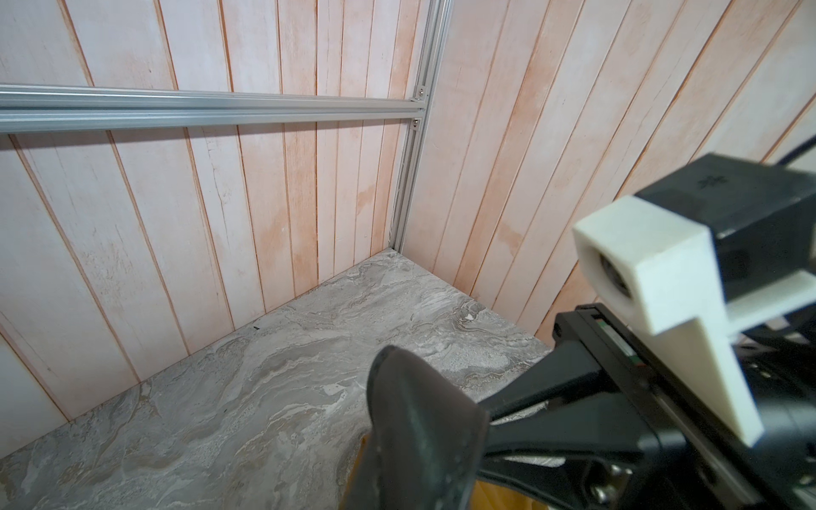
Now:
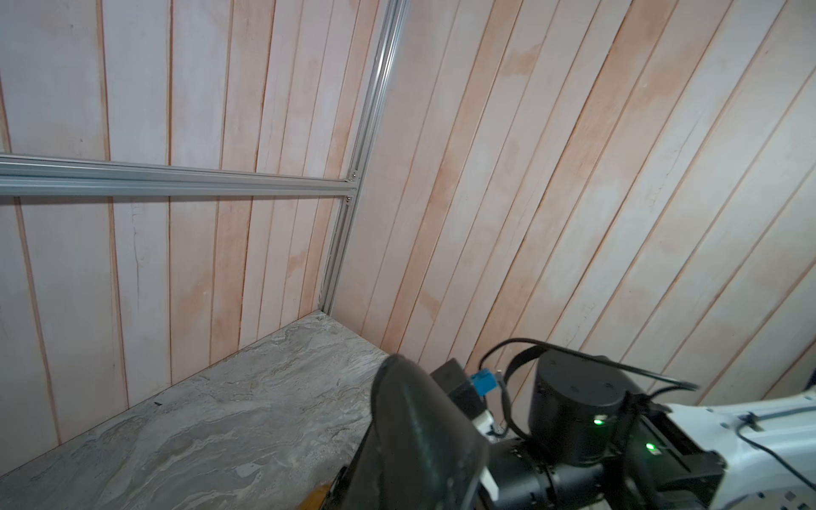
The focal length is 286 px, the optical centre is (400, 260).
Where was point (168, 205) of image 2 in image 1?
[238, 139]
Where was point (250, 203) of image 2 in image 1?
[315, 133]
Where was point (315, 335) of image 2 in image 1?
[387, 272]
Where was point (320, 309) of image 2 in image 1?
[391, 246]
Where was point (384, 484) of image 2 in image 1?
on the gripper
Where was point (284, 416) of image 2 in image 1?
[363, 345]
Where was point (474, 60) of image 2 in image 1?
out of view
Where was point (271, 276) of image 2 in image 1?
[342, 213]
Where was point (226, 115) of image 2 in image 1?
[279, 28]
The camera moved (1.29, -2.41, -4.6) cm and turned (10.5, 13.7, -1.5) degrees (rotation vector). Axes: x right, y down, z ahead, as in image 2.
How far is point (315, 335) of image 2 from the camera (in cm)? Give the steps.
In image 1: (387, 272)
Lens distortion: small
With the camera's turn undone = (387, 272) rotated by (-10.5, -13.7, 1.5) degrees = (314, 326)
Shift in y = 326 - 335 = -9 px, too small to triangulate
Depth by eye ≈ 75.0 cm
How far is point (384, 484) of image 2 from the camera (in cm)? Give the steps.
In image 1: it moves with the camera, so can't triangulate
Depth by eye ≈ 6.3 cm
